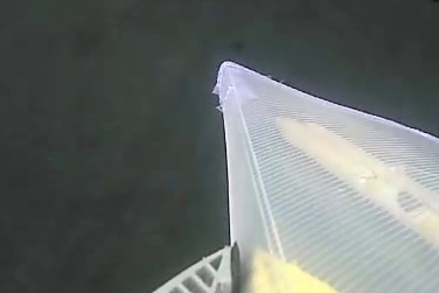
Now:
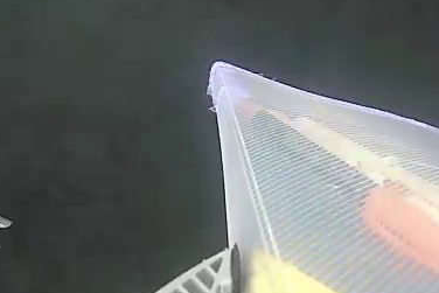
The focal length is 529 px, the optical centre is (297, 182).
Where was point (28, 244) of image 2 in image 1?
out of view
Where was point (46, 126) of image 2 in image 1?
[105, 209]
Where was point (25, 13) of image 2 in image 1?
[85, 103]
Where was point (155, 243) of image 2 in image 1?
out of view
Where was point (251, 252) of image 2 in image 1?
moved
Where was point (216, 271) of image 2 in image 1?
on the gripper
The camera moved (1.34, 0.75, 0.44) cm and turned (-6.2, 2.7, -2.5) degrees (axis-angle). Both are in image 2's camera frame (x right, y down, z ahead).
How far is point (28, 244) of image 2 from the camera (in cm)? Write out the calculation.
Match in image 1: out of view, so can't triangulate
Depth by eye ≈ 25.6 cm
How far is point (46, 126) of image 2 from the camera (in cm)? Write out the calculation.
Match in image 1: (105, 209)
Lens distortion: small
With the camera's turn undone = (105, 209) rotated by (6.2, -2.7, 2.5) degrees = (76, 143)
Parallax in x = 76 − 46 = 30 px
Pixels from centre = 76 − 297 = -221 px
Depth = (focal length × move right − pixels from centre × move ahead) ÷ parallax = (529 × 1.34 − (-221) × 0.44) ÷ 30 = (708.86 − (-97.24)) ÷ 30 = 806.1 ÷ 30 = 26.9 cm
